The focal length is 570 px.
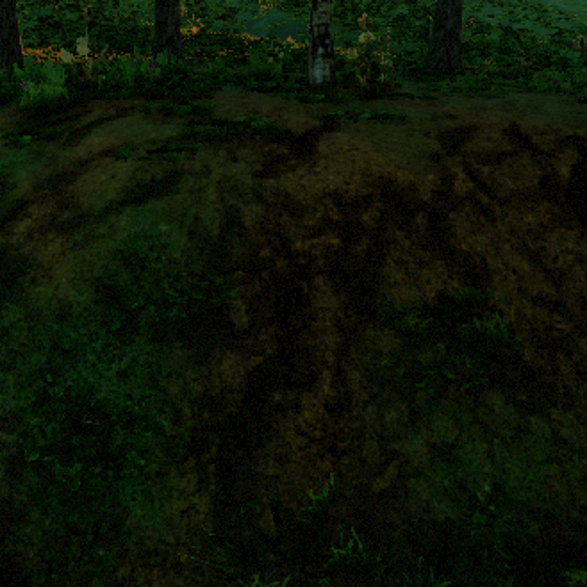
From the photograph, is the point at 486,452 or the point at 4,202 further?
the point at 4,202

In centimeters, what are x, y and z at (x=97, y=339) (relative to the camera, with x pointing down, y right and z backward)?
(26, -116, -332)

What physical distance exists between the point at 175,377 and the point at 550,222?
2.94 metres

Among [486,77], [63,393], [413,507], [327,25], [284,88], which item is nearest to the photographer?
[63,393]

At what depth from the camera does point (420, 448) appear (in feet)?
11.6

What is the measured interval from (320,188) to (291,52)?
630 inches

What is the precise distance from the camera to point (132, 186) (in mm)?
4087

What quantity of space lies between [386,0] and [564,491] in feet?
102

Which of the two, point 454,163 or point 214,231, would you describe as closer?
point 214,231

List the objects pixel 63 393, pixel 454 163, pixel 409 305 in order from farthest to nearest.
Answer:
1. pixel 454 163
2. pixel 409 305
3. pixel 63 393

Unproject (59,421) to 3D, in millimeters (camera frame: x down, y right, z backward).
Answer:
(683, -1272, -3081)

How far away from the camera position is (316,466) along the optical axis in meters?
3.36

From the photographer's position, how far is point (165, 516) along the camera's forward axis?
3.09 meters

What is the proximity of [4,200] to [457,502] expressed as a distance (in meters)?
3.71

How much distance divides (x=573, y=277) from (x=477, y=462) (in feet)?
4.84

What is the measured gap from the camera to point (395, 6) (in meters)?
28.2

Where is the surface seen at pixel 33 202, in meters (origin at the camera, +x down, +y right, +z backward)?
(-0.69, -1.97, -4.05)

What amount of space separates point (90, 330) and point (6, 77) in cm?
826

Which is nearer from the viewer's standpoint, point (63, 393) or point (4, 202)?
point (63, 393)

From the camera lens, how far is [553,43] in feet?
86.7

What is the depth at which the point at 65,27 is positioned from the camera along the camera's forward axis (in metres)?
24.0

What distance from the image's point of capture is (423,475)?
3.50 meters

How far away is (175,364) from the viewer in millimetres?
3354
